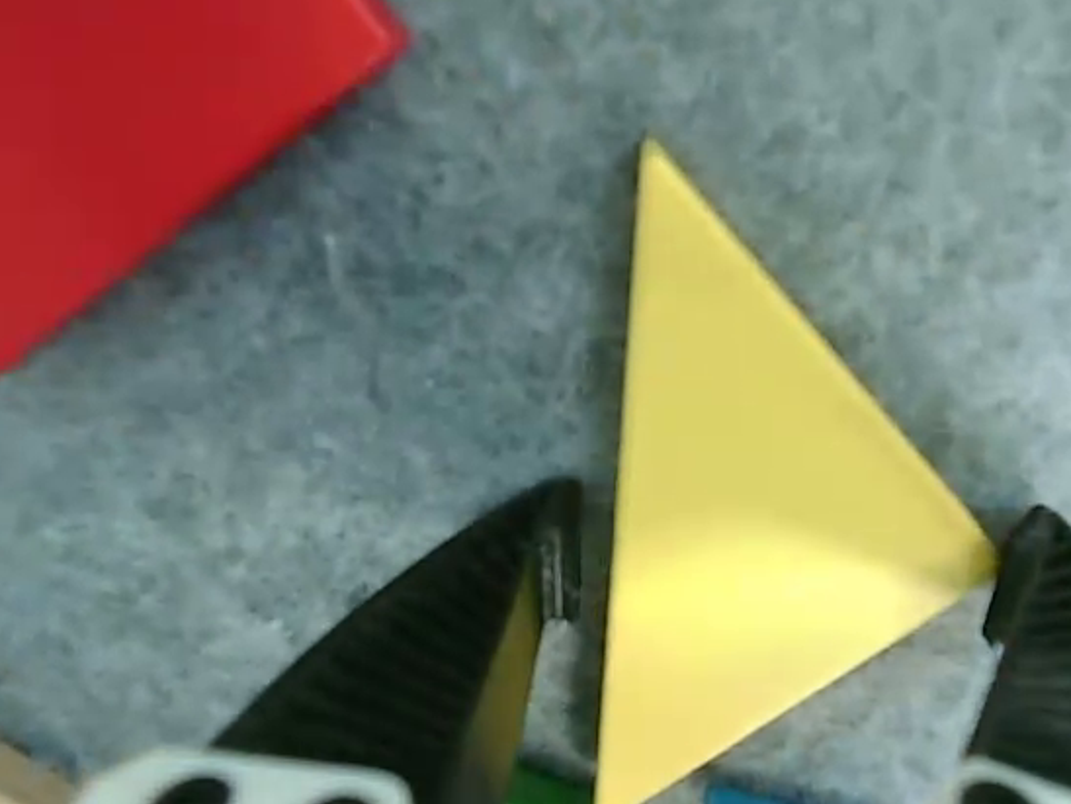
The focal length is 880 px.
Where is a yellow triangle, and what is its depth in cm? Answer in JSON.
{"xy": [790, 538], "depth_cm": 11.1}
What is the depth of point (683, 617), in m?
0.12
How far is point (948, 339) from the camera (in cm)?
11.0
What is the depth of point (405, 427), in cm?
11.5
